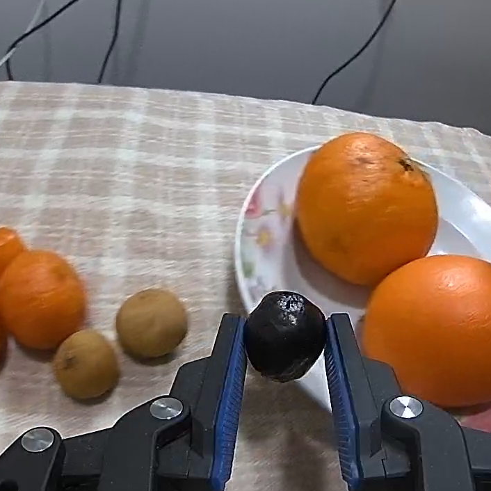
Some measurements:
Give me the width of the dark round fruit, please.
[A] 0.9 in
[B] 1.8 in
A
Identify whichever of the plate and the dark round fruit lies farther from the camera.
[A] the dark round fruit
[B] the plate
B
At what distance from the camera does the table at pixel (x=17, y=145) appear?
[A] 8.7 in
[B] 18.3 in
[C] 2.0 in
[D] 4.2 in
A
